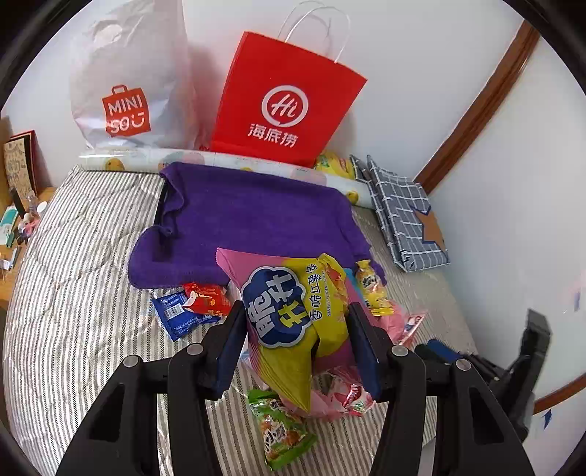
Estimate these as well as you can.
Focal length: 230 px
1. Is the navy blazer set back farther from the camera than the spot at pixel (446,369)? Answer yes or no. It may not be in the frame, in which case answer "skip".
skip
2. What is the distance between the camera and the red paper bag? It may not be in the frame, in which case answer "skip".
34 cm
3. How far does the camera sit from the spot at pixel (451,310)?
45 cm
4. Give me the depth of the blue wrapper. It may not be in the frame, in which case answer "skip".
21 cm
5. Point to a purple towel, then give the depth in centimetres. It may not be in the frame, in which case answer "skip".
(256,219), 36 cm
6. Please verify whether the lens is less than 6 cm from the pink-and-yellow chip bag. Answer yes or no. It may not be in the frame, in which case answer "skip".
no
